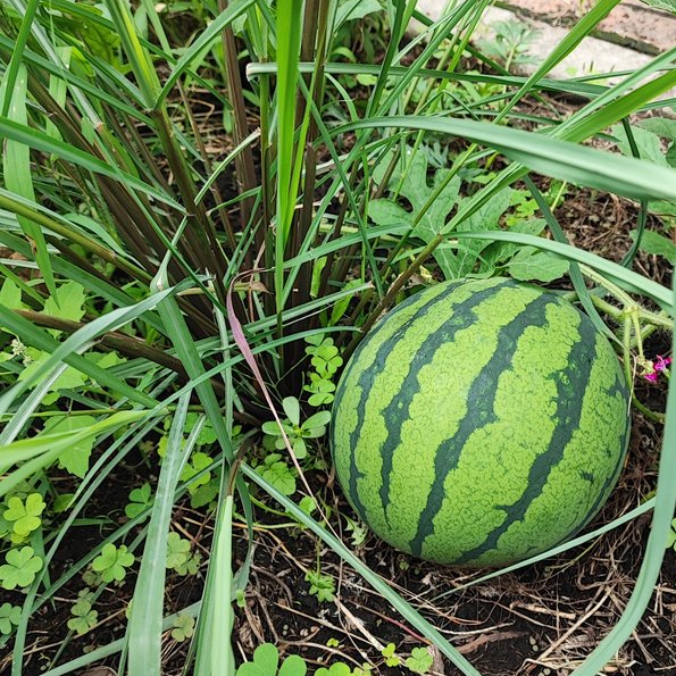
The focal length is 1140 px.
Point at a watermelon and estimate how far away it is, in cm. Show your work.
Pixel: (478, 424)
Endpoints: (345, 494), (612, 351)
Span in pixels = sqrt((612 - 345)^2 + (494 - 351)^2) = 303 px
True span ≈ 15.2 cm
Depth = focal length * true span / span in pixels = 1140 * 15.2 / 303 = 57.2 cm
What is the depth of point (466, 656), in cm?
61.1
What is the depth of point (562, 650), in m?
0.616
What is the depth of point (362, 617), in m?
0.624
